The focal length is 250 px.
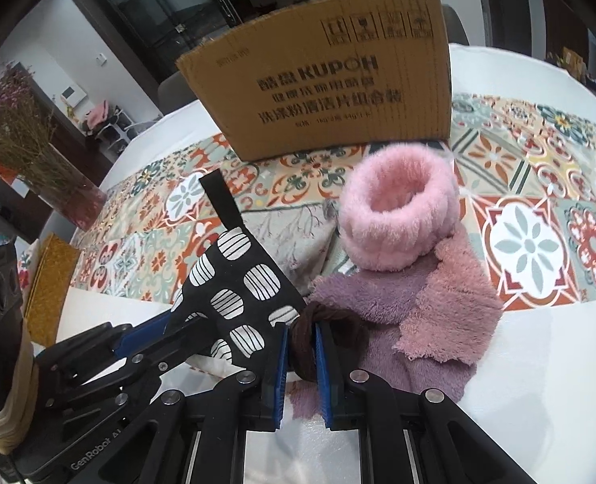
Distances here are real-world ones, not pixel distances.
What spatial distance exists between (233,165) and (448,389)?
31.9 cm

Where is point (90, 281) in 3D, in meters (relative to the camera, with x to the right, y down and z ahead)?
(-0.382, 0.061, 0.332)

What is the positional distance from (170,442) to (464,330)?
0.138 meters

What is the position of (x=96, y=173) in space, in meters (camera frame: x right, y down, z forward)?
(-1.644, -0.610, 1.476)

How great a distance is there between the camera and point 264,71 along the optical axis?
6.95 inches

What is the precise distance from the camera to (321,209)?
0.193m

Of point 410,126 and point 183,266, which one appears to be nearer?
point 410,126

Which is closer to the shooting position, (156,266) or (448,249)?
(448,249)

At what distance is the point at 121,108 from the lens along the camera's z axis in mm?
1402

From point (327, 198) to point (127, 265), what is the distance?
0.943ft

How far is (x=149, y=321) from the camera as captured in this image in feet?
0.445

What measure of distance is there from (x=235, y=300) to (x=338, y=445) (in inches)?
4.35

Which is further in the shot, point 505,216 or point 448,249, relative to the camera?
point 505,216

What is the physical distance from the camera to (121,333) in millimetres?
124

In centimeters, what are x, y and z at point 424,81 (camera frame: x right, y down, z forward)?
(10.3, -13.6, 15.5)

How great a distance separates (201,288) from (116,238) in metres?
0.348

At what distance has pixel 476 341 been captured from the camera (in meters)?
0.099

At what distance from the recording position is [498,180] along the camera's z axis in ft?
0.534

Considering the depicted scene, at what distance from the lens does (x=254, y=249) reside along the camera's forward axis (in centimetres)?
12.8

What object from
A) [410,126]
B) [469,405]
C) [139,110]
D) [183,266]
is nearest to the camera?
[469,405]

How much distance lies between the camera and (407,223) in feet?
0.378

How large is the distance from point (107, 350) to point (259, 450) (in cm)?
12.4

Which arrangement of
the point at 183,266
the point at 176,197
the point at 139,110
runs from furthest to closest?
the point at 139,110 → the point at 176,197 → the point at 183,266
